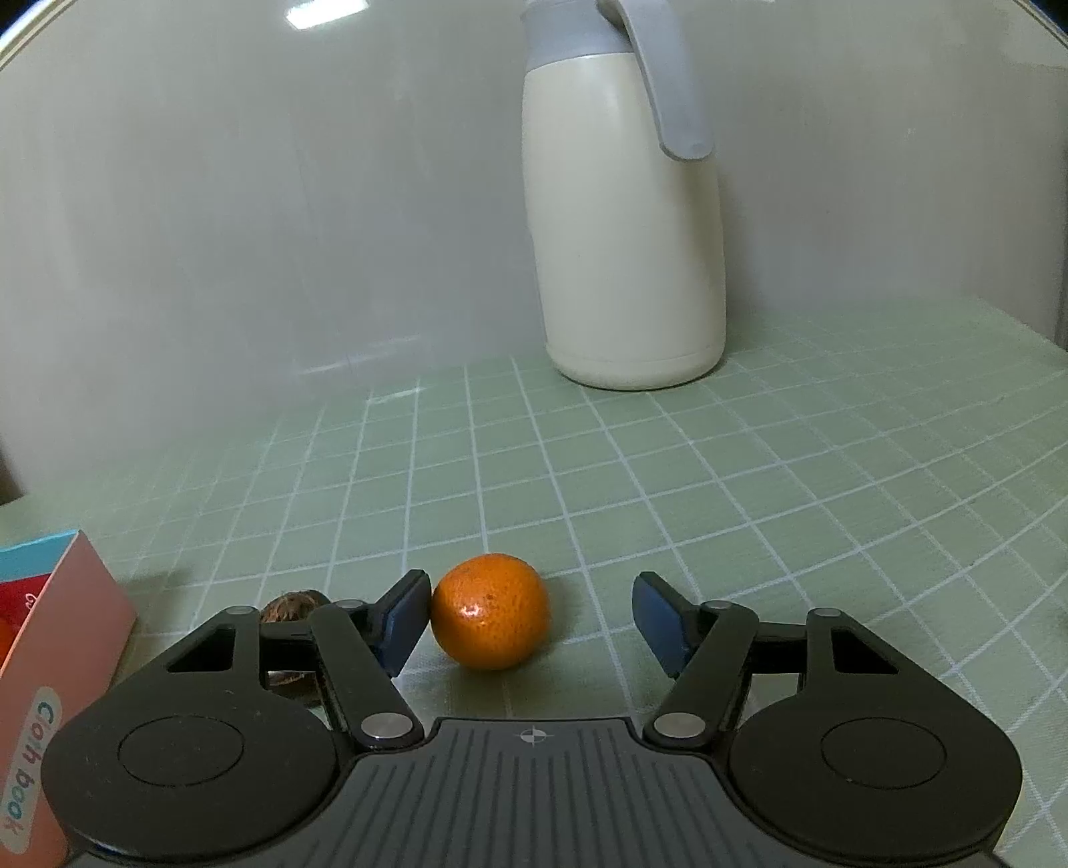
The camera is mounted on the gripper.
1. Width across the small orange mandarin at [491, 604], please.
approx. 3.6 cm
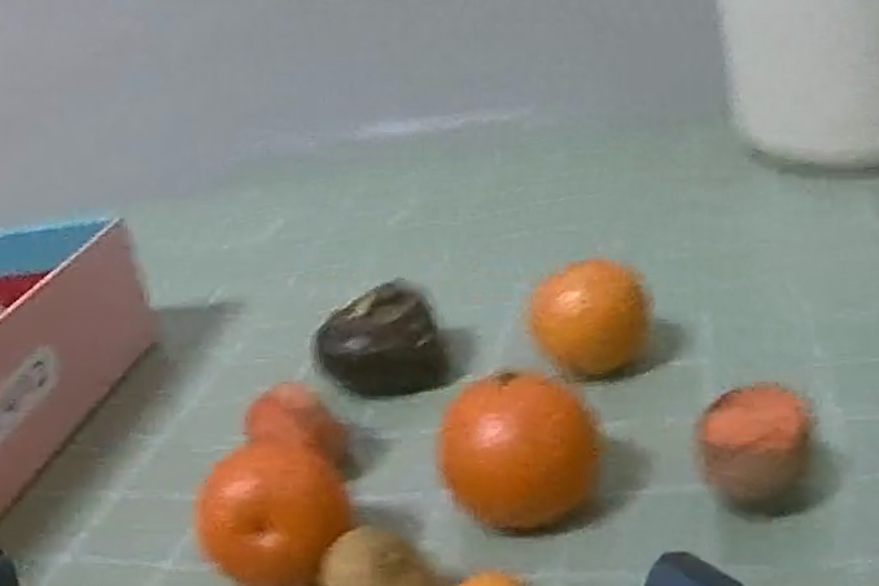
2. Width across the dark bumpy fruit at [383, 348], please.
approx. 4.1 cm
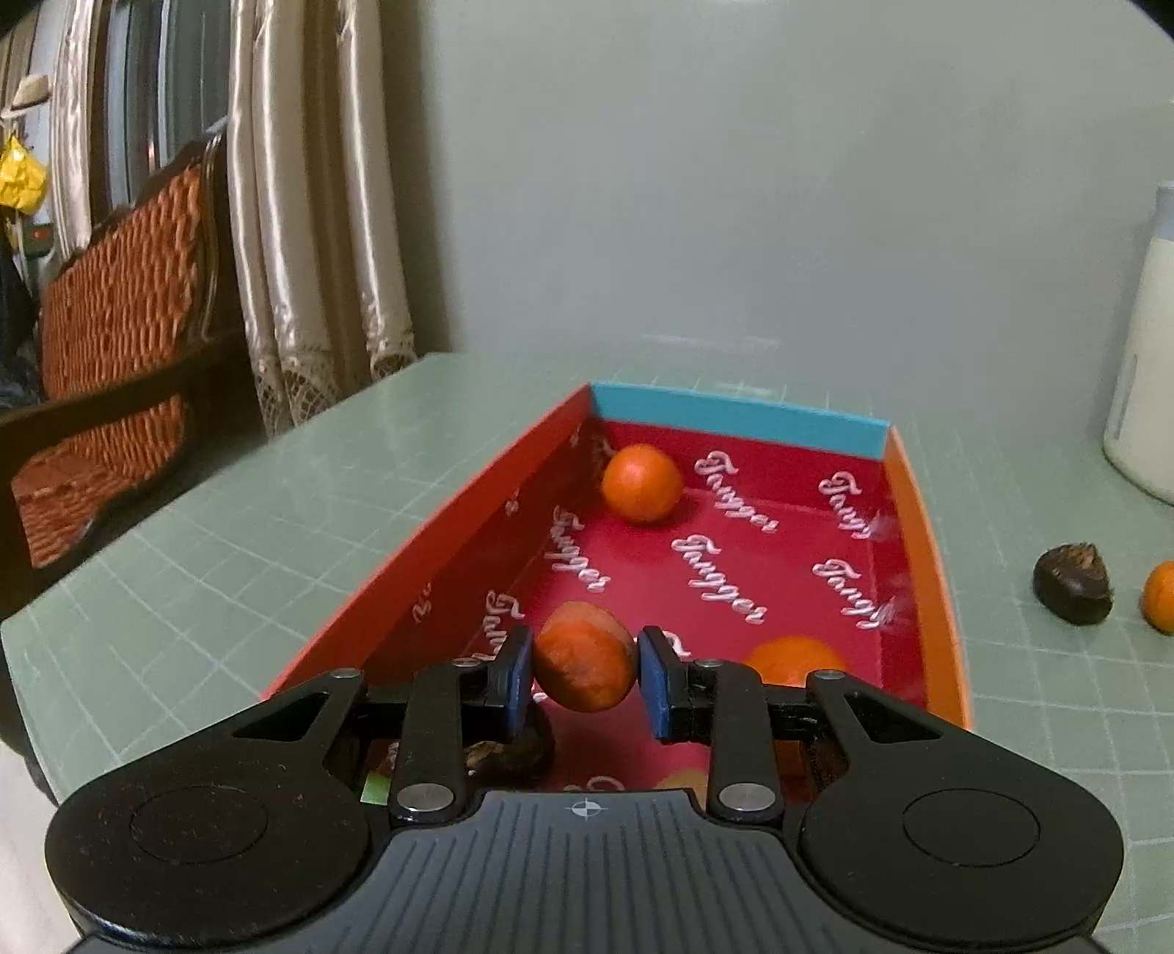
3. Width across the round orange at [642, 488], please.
approx. 3.7 cm
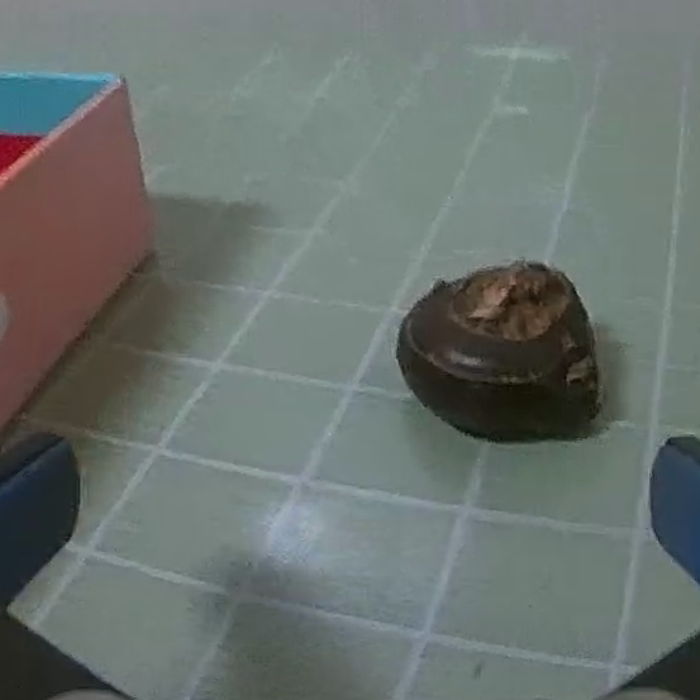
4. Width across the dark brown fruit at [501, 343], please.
approx. 4.3 cm
